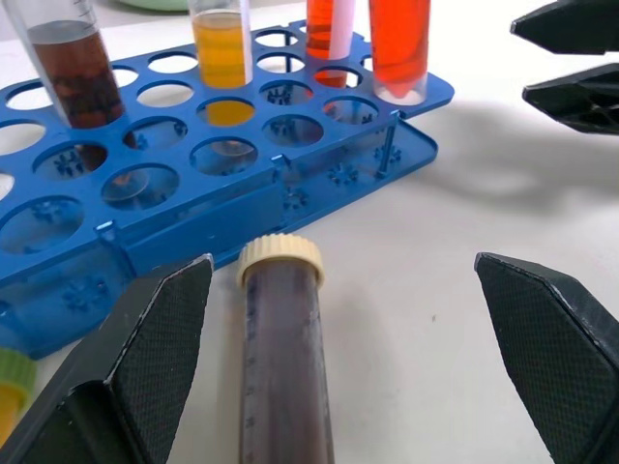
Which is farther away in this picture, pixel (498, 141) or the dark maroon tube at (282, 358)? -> Pixel (498, 141)
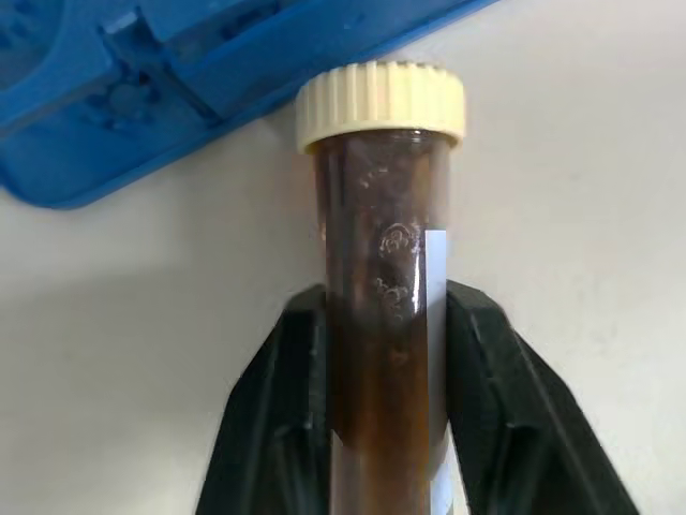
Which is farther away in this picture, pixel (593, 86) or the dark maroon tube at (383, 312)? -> Pixel (593, 86)
